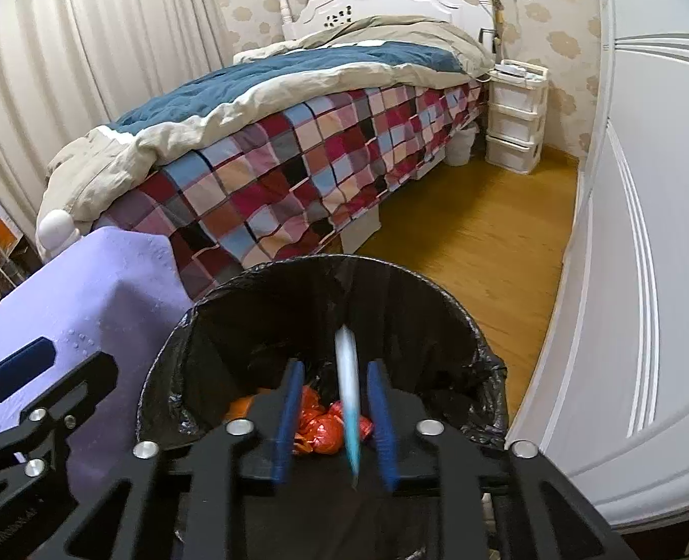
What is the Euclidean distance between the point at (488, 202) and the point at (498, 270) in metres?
0.42 meters
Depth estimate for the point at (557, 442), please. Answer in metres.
0.28 meters
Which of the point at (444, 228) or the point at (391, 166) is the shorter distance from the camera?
the point at (391, 166)
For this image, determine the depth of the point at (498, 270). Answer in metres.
0.98 meters
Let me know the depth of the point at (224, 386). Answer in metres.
0.27 meters
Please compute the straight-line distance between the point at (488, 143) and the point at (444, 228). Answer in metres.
0.69 meters
